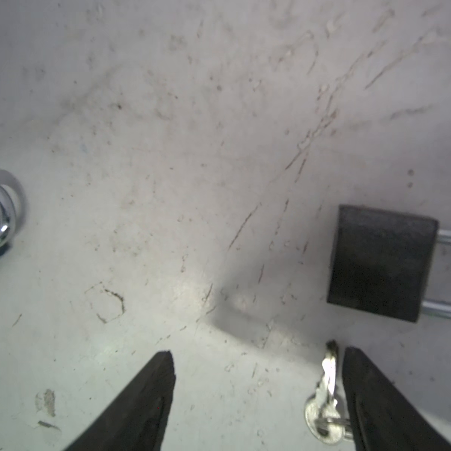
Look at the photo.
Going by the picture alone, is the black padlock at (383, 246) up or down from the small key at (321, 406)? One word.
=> Up
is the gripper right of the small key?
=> No
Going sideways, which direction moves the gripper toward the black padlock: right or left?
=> Right
